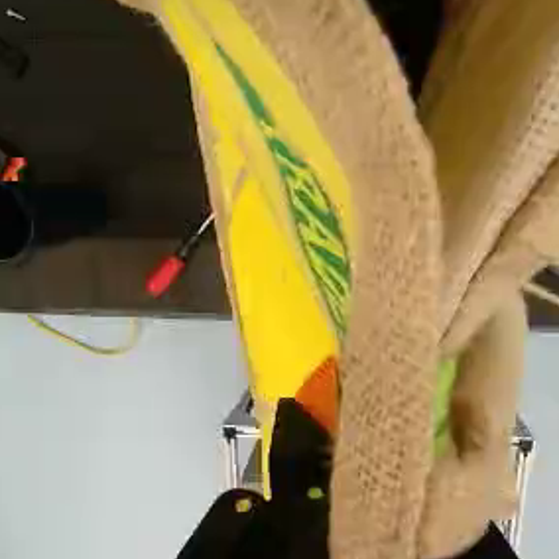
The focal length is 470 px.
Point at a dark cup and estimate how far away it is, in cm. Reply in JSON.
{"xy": [8, 219], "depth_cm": 55.9}
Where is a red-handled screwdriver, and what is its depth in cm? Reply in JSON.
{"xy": [166, 272], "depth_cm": 67.1}
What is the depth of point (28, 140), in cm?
65.5
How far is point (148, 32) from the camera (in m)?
0.605
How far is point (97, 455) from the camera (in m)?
1.562
